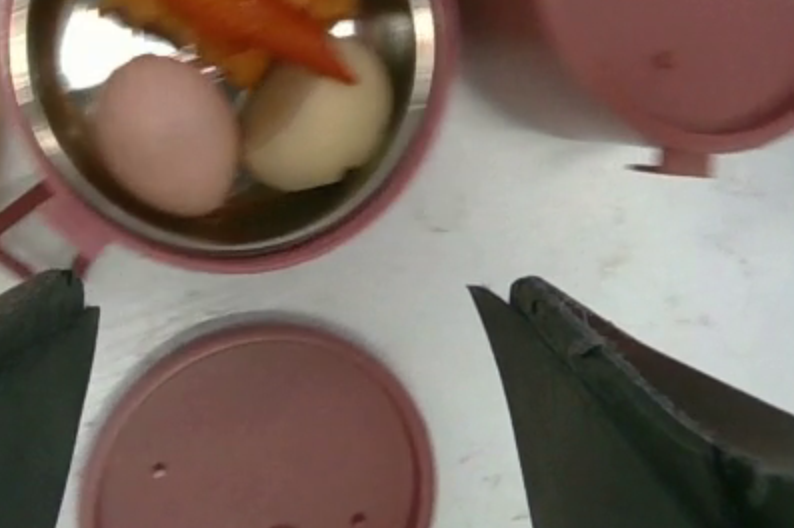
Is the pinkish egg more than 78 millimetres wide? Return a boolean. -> False
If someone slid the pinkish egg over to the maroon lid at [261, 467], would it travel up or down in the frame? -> Down
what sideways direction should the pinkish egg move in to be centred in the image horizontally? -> Right
